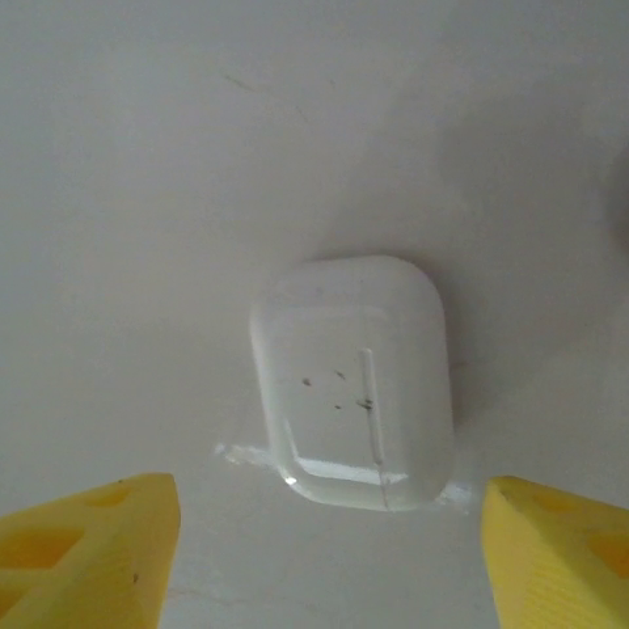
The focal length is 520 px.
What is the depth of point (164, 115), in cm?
12.8
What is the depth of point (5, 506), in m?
0.191
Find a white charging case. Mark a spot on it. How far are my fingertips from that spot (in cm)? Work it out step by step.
Where the fingertips would meet: pixel (329, 499), depth ≈ 9.4 cm
White charging case: pixel (349, 343), depth ≈ 11.0 cm
Forward = object depth - fingertip depth = 11.0 - 9.4 = 1.6 cm
Right of the fingertips ≈ 0.4 cm
Down from the fingertips ≈ -2.7 cm
Distance = √(forward² + right² + down²) = √(1.6² + 0.4² + (-2.7)²) = 3.2 cm
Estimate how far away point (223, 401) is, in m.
0.146
